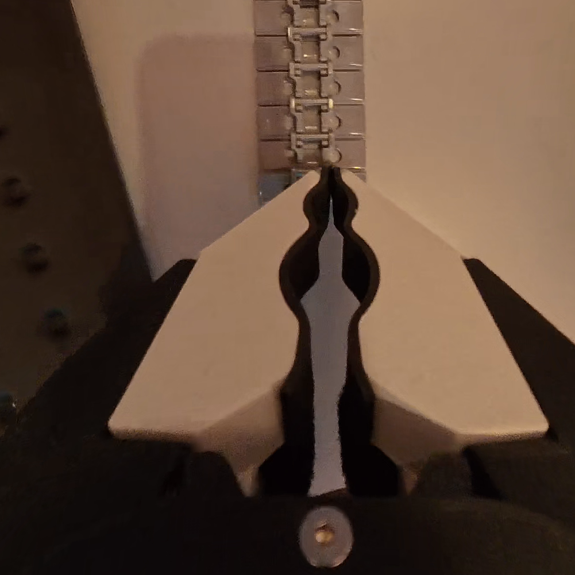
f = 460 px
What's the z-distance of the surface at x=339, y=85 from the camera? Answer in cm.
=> 15.6 centimetres
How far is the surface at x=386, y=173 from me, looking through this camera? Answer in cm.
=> 16.3 centimetres
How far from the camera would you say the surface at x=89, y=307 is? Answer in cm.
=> 15.7 centimetres
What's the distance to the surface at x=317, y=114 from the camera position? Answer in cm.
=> 15.9 centimetres
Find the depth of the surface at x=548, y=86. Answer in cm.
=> 15.3 centimetres
